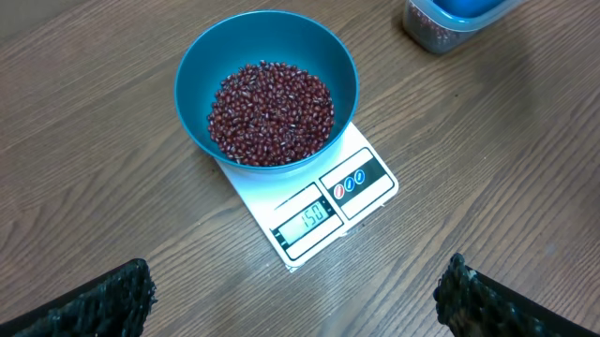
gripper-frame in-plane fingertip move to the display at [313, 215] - right 1.3 cm, down 11.3 cm
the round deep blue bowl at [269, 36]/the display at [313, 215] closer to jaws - the display
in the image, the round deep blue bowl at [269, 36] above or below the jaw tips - above
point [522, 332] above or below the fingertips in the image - below
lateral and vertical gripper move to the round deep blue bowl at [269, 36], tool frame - left 3.4 cm, up 5.8 cm
